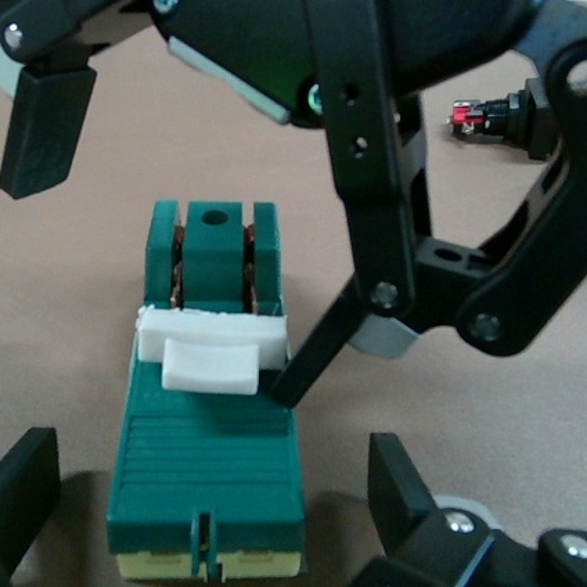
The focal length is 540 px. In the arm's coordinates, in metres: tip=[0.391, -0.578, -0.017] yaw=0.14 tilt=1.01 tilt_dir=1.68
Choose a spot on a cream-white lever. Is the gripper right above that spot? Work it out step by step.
Cream-white lever: at (211, 350)
Where the gripper would land: (212, 463)
Offset right in the picture ≈ 0.001 m
Offset up in the picture ≈ -0.003 m
Picture right, in the arm's axes = (cos(yaw), sin(yaw)) = (cos(0.14), sin(0.14)) = (0.990, 0.140)
Picture up, in the arm's axes = (-sin(yaw), cos(yaw)) = (-0.140, 0.990)
Move = offset right × picture right + offset up × picture up = 0.001 × (0.990, 0.140) + (-0.003) × (-0.140, 0.990) = (0.001, -0.003) m
Goal = tip + move = (0.391, -0.578) + (0.001, -0.003) = (0.392, -0.581) m
Length of the move = √(0.001² + (-0.003)²) = 0.003 m
Lined up (within 0.02 m)? 0.003 < 0.02, so yes
